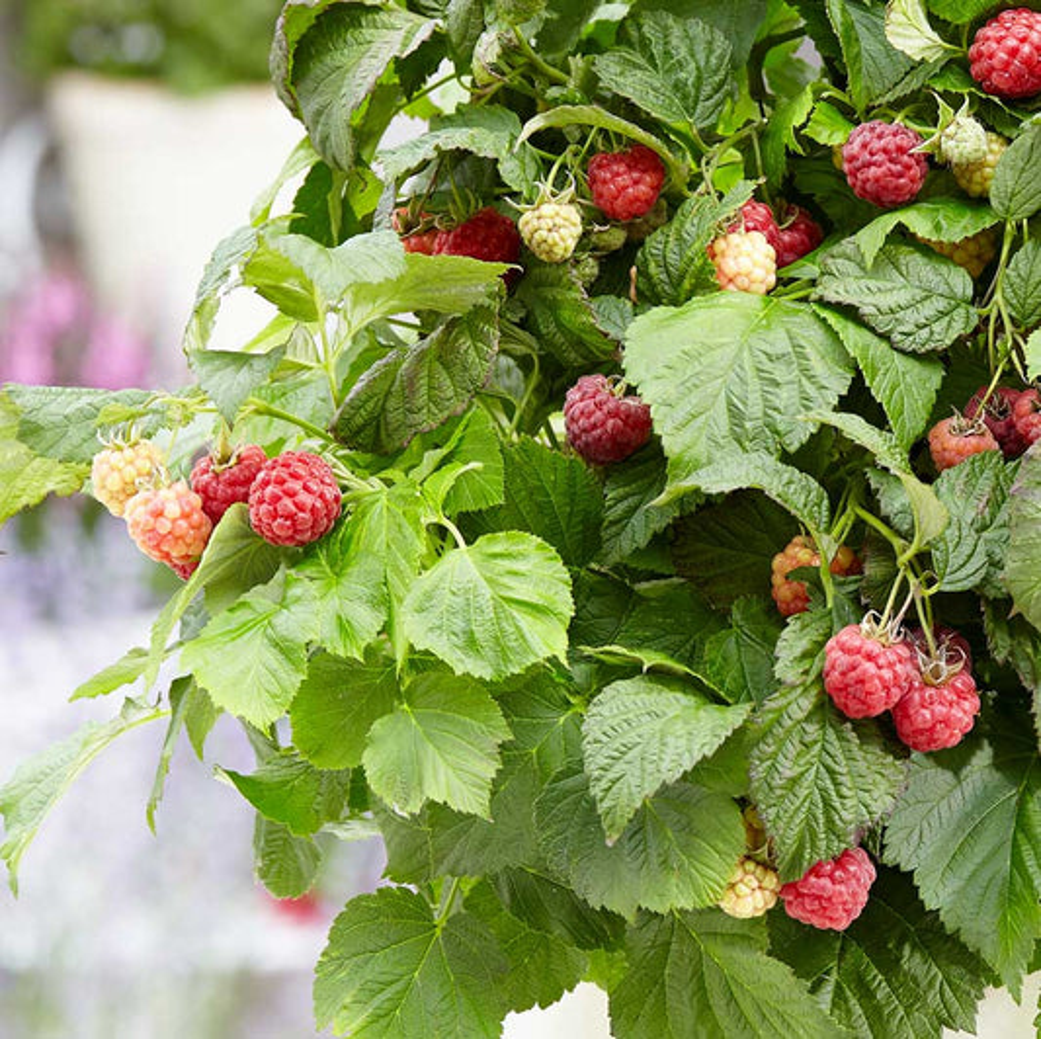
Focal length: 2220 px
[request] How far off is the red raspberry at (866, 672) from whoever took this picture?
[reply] The camera is 0.508 metres from the red raspberry at (866, 672).
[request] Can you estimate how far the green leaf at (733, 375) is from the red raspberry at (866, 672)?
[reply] Approximately 0.081 metres.
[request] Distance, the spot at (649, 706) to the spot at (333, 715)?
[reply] Just about 0.080 metres.
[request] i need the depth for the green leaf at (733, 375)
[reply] I'd estimate 0.538 metres.
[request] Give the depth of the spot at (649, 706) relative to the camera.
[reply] Around 0.522 metres.
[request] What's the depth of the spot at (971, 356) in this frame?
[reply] Around 0.572 metres.
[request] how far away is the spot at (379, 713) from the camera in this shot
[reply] Estimated at 0.548 metres.
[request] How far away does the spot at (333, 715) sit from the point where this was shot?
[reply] 0.546 metres, roughly.
